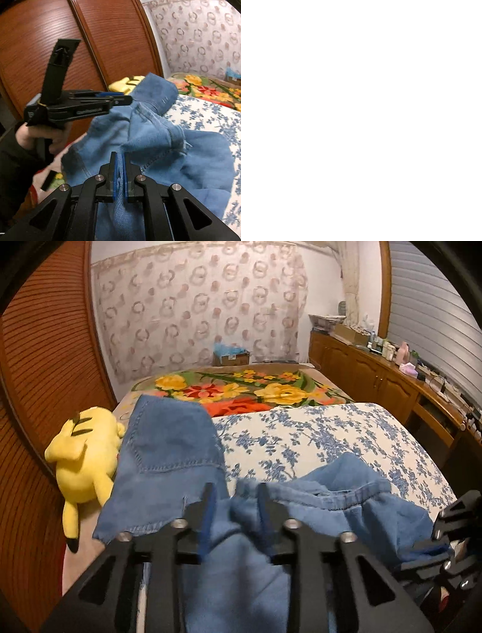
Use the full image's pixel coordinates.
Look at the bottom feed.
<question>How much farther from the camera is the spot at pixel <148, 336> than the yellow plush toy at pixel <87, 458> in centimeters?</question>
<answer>111.8</answer>
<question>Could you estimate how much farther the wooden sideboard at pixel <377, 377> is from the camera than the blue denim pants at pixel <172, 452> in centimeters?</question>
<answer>89.2</answer>
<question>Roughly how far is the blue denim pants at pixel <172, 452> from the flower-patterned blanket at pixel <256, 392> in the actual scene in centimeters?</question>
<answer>87.1</answer>
